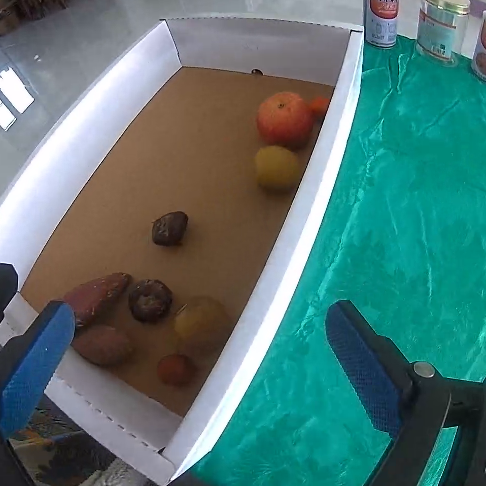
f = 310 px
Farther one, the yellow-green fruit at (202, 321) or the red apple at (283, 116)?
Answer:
The red apple, I'd say.
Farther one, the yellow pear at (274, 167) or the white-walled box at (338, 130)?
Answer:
The yellow pear, I'd say.
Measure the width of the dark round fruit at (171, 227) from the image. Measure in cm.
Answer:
My estimate is 3.5 centimeters.
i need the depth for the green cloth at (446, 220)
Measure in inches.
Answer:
Estimated at 9.6 inches.
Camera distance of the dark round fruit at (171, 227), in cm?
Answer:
Estimated at 29.8 centimeters.
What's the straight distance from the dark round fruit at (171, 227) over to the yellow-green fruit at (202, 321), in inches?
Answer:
They're about 3.9 inches apart.
